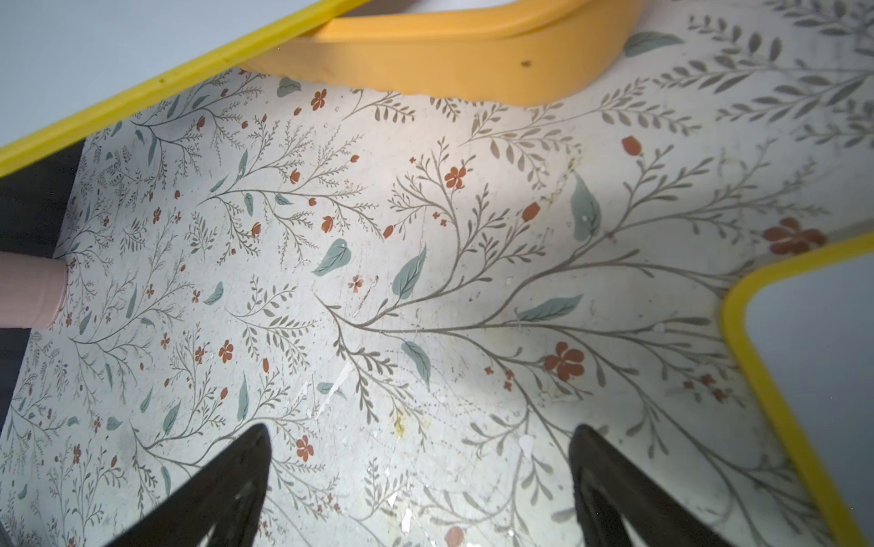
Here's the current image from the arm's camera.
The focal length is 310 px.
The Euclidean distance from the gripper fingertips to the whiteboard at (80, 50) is 259 millimeters.
